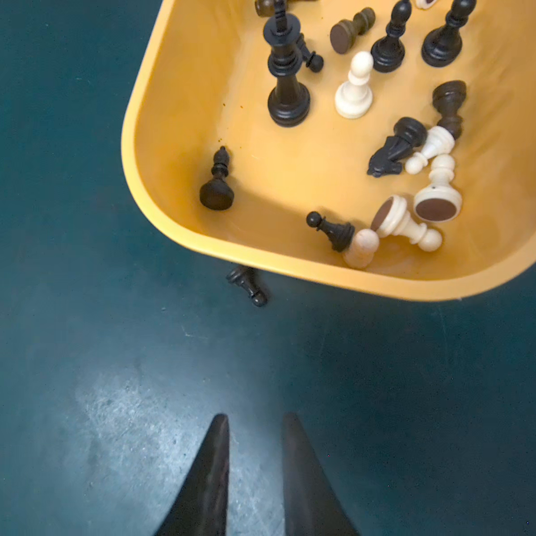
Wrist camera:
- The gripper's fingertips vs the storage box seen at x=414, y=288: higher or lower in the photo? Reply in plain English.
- The gripper's fingertips are lower in the photo.
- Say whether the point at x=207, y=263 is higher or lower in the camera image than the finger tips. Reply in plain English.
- The point at x=207, y=263 is higher in the camera image.
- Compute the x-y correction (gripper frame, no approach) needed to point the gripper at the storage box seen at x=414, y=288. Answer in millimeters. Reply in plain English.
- In gripper coordinates, pointing the fingers straight at the storage box seen at x=414, y=288 calls for a shift of 55 mm to the right and 37 mm up.
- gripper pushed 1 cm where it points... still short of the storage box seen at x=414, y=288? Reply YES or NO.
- YES.
